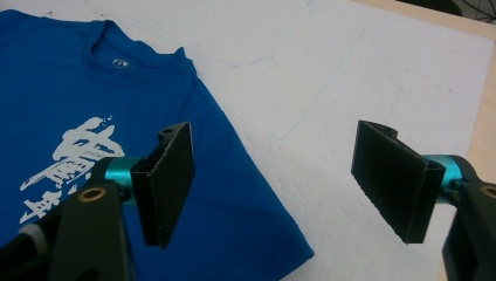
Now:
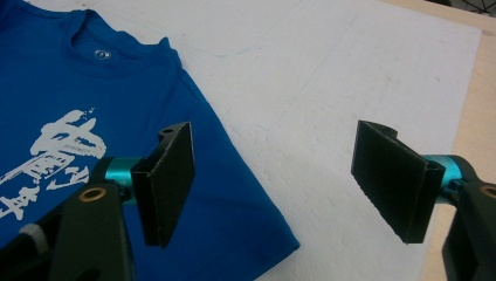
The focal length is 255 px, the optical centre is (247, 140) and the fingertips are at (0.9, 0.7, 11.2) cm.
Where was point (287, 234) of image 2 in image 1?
[301, 243]
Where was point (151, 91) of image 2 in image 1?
[167, 100]
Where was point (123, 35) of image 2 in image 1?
[140, 45]
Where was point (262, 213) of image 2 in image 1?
[277, 222]
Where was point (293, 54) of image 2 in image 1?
[305, 64]
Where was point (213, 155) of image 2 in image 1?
[228, 163]
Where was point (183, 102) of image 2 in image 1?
[198, 111]
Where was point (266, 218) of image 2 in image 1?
[280, 226]
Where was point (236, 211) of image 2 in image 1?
[251, 219]
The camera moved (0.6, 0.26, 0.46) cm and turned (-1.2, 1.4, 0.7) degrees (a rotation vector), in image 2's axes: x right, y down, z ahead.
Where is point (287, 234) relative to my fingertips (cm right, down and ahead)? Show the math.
Same point in image 1: (301, 243)
Lens distortion: small
Corrected for the turn = (301, 243) rotated by (1.2, -1.4, -0.7) degrees = (295, 236)
Parallax in x = 295 − 287 = 8 px, too small to triangulate
Depth ≈ 14.4 cm
Right of the camera = (x − centre x) × depth / focal length = (287 − 247) × 14.4 / 255 = 2.3 cm
Down from the camera = (y − centre y) × depth / focal length = (234 − 140) × 14.4 / 255 = 5.3 cm
Offset = (right, down, depth) − fingertips = (2.3, 5.3, 14.4) − (0.9, 0.7, 11.2) = (1.4, 4.6, 3.2) cm
Between the fingers? no
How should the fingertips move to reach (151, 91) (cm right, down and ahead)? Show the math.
Same point in image 1: (167, 100)
Lens distortion: small
Corrected for the turn = (167, 100) rotated by (1.2, -1.4, -0.7) degrees = (159, 95)
Parallax in x = 159 − 151 = 8 px, too small to triangulate
Depth ≈ 21.7 cm
Right of the camera = (x − centre x) × depth / focal length = (151 − 247) × 21.7 / 255 = -8.2 cm
Down from the camera = (y − centre y) × depth / focal length = (91 − 140) × 21.7 / 255 = -4.2 cm
Offset = (right, down, depth) − fingertips = (-8.2, -4.2, 21.7) − (0.9, 0.7, 11.2) = (-9.1, -4.9, 10.5) cm
Between the fingers? no
